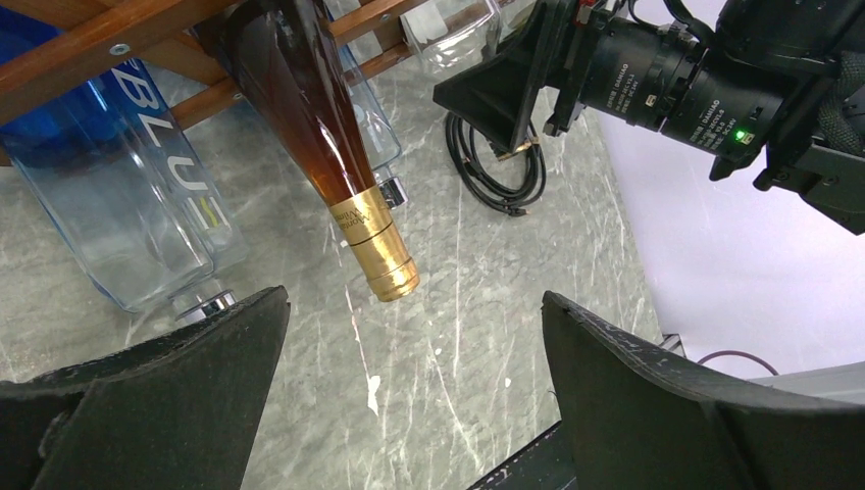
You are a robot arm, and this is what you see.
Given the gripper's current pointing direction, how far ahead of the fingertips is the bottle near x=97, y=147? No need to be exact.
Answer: 86 millimeters
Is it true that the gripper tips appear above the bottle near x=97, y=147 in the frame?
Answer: no
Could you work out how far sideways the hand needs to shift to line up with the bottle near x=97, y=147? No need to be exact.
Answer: left 154 millimeters
